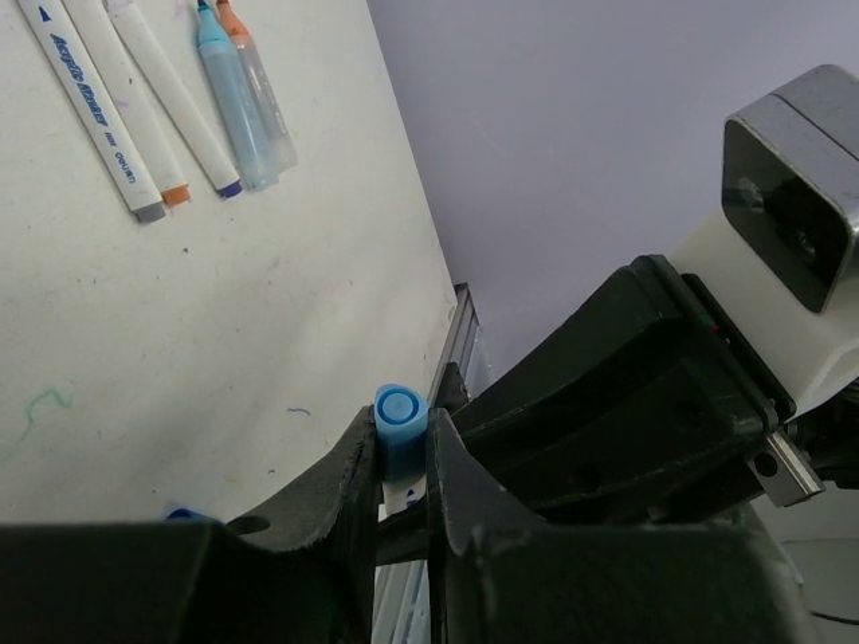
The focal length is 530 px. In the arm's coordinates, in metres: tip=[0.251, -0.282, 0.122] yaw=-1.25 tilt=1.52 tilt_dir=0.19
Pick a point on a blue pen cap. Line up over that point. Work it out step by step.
Blue pen cap: at (400, 409)
Where the gripper would land: (98, 463)
Offset right in the picture: about -0.024 m (measured in the arm's xy plane; from this camera angle, the point appears right of the landing spot)
Offset up in the picture: about -0.011 m (measured in the arm's xy plane; from this camera angle, the point appears above the landing spot)
Picture right, in the arm's axes = (cos(yaw), sin(yaw)) = (cos(-1.25), sin(-1.25)) = (0.315, -0.949)
Picture up, in the arm's axes = (-sin(yaw), cos(yaw)) = (0.949, 0.315)
Move = offset right * picture right + offset up * picture up = -0.024 * (0.315, -0.949) + (-0.011) * (0.949, 0.315) = (-0.018, 0.019) m
Goal = tip + move = (0.251, -0.282) + (-0.018, 0.019) = (0.233, -0.263) m
Distance to move = sqrt((-0.018)^2 + 0.019^2) = 0.026 m
Already lined up (within 0.02 m)? 0.026 >= 0.02, so no
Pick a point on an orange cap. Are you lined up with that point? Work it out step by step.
Orange cap: at (231, 23)
Where the gripper would land: (98, 463)
Offset right in the picture: about -0.025 m (measured in the arm's xy plane; from this camera angle, the point appears right of the landing spot)
Offset up in the picture: about 0.249 m
Picture right, in the arm's axes = (cos(yaw), sin(yaw)) = (cos(-1.25), sin(-1.25)) = (0.315, -0.949)
Picture up, in the arm's axes = (-sin(yaw), cos(yaw)) = (0.949, 0.315)
Move = offset right * picture right + offset up * picture up = -0.025 * (0.315, -0.949) + 0.249 * (0.949, 0.315) = (0.228, 0.102) m
Goal = tip + move = (0.251, -0.282) + (0.228, 0.102) = (0.479, -0.180) m
Distance to move = sqrt(0.228^2 + 0.102^2) = 0.250 m
Lined up (within 0.02 m)? 0.250 >= 0.02, so no
